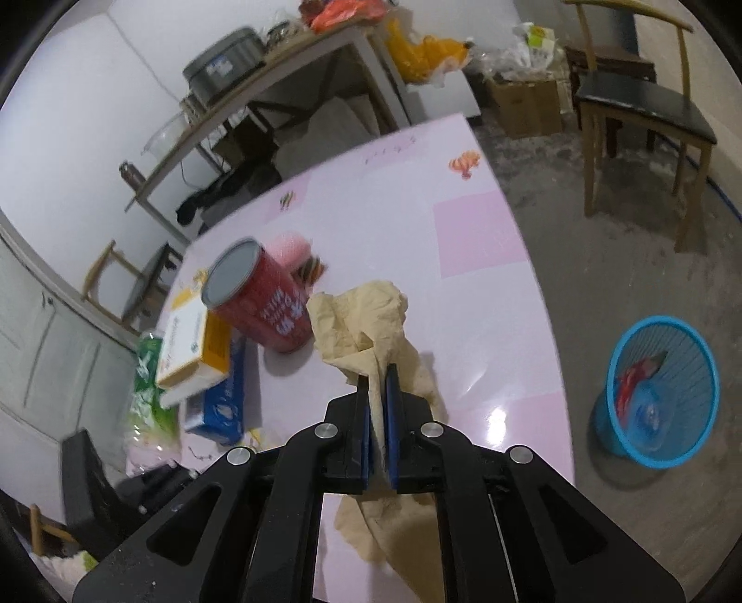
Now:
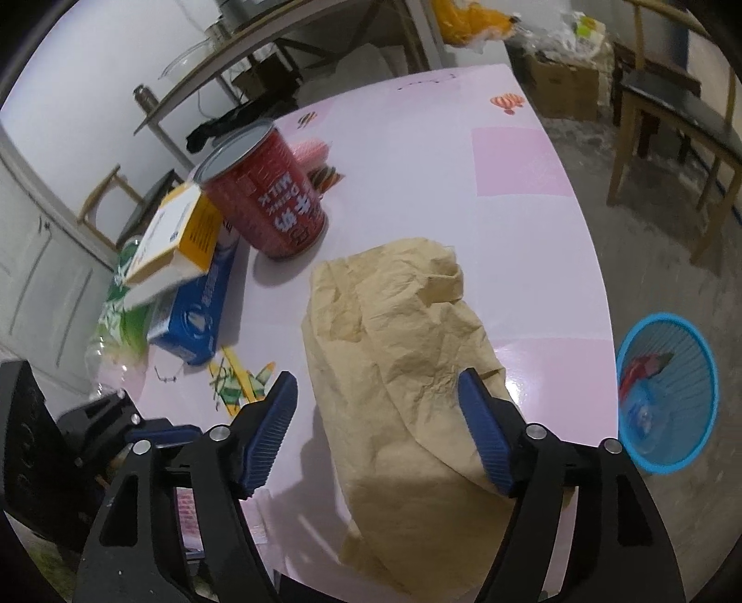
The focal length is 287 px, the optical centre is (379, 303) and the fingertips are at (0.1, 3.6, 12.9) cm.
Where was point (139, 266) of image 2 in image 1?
[168, 371]
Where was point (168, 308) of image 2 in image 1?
[199, 404]
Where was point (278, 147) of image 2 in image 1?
[268, 269]
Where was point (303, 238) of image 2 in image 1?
[301, 335]
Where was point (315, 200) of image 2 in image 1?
[306, 302]
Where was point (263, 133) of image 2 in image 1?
[253, 257]
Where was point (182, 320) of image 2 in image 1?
[213, 413]
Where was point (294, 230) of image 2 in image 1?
[293, 332]
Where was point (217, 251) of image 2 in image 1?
[231, 349]
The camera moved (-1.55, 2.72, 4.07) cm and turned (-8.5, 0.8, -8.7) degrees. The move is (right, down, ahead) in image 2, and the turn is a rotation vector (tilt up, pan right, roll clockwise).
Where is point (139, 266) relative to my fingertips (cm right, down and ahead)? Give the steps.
Match in image 1: (168, 371)
Lens distortion: too large to triangulate
Depth by eye ≈ 14.2 cm
Right of the camera ≈ -16.3 cm
Down from the camera ≈ -2.5 cm
Offset = (right, down, depth) - fingertips = (-16.3, -2.5, 14.2) - (0.1, 3.6, 12.9) = (-16.4, -6.1, 1.3) cm
Between the fingers? no
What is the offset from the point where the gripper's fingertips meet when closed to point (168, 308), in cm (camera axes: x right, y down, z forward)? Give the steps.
Match in image 1: (199, 404)
Lens distortion: too large to triangulate
Depth by eye ≈ 15.6 cm
Right of the camera ≈ -14.4 cm
Down from the camera ≈ 0.3 cm
Offset = (right, down, depth) - fingertips = (-14.4, 0.3, 15.6) - (0.1, 3.6, 12.9) = (-14.5, -3.3, 2.7) cm
Between the fingers? no
